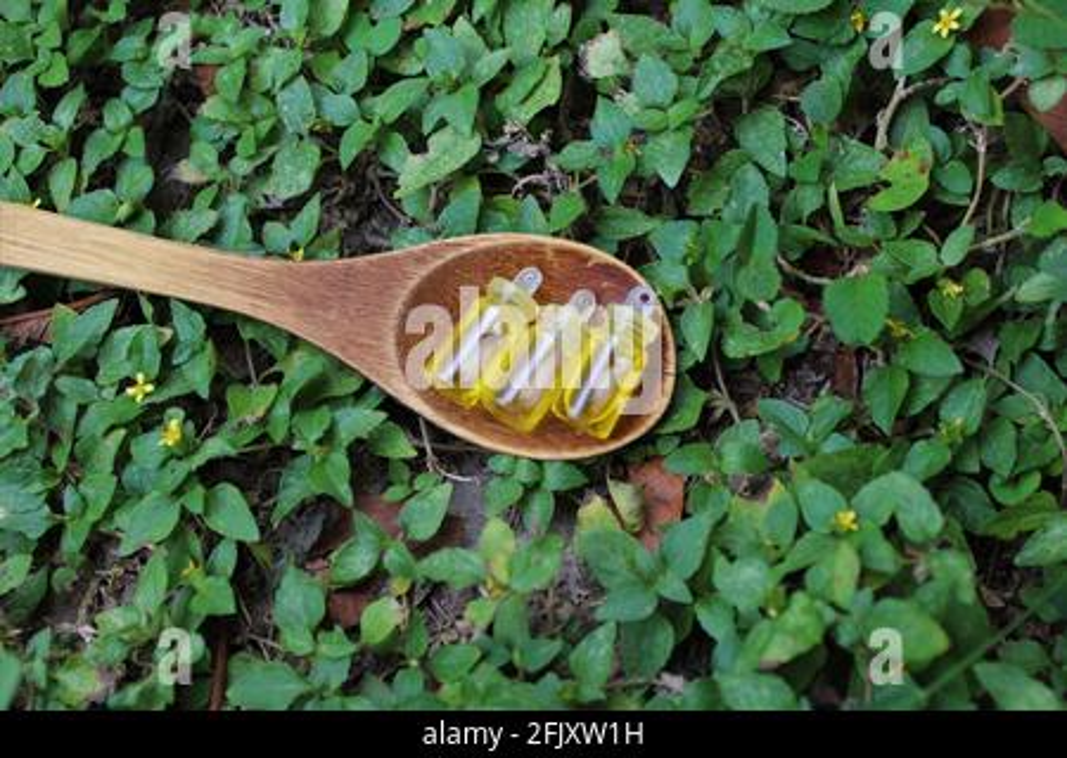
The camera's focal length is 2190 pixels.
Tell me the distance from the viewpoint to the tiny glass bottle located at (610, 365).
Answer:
59.5 cm
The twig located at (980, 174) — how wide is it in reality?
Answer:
0.2 cm
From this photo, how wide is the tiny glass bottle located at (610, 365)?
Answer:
1.6 cm
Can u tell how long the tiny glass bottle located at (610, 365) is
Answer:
4.3 cm
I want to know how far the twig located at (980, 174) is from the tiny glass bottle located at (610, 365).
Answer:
11.6 cm
